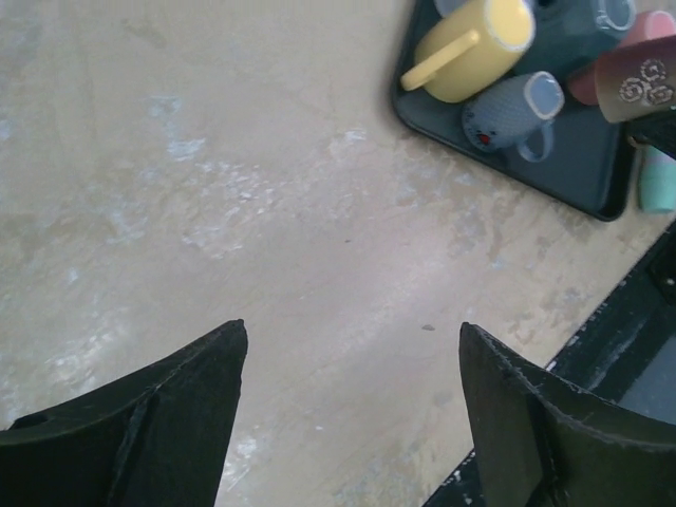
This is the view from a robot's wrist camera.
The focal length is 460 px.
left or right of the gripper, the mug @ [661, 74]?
Right

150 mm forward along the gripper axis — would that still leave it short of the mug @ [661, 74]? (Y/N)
Y

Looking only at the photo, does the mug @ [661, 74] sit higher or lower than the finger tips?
Higher

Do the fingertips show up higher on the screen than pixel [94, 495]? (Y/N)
Y

